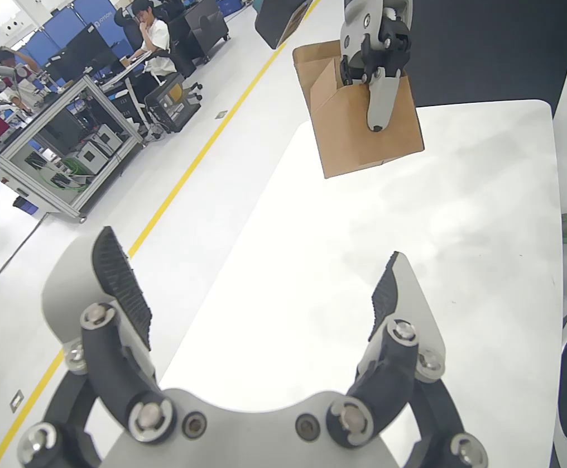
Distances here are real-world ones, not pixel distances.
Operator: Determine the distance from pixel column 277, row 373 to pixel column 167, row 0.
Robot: Best guess: 483.5 centimeters.
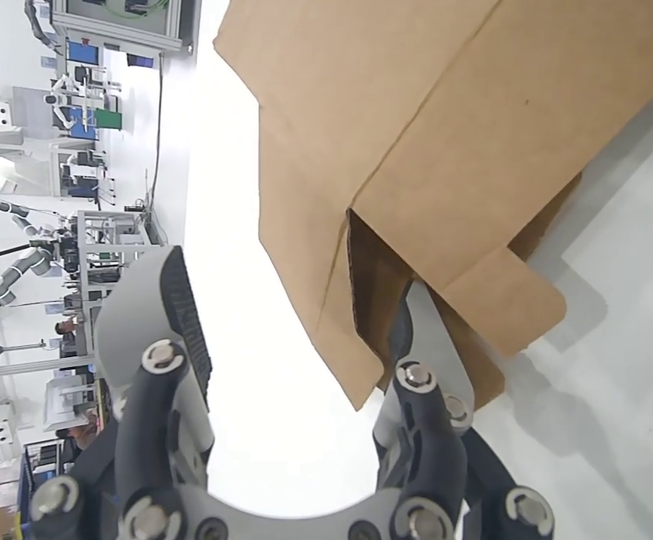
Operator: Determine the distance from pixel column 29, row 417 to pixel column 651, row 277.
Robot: Best guess: 807.1 centimeters.
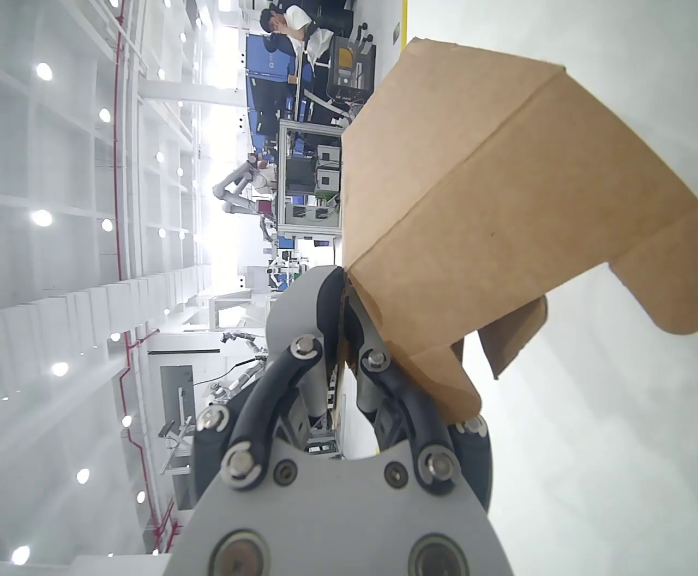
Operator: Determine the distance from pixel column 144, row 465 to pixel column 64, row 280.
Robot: Best guess: 518.5 centimeters.
